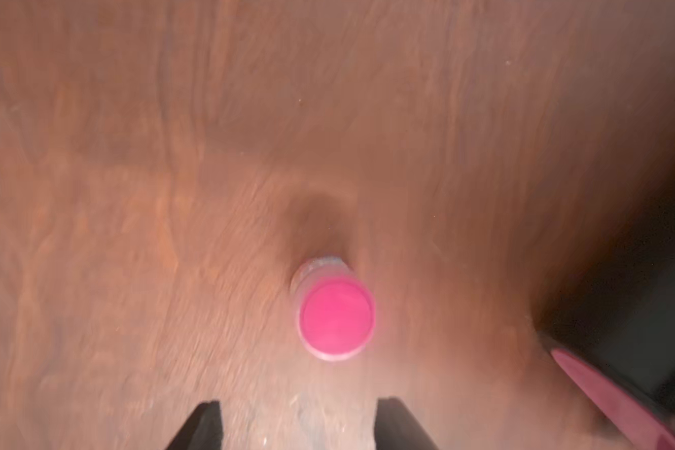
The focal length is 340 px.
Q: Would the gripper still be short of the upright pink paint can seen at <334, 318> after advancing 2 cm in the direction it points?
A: Yes
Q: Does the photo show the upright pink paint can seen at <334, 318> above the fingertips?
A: Yes
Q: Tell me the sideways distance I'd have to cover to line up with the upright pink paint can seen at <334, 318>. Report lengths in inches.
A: 0.5 in to the right
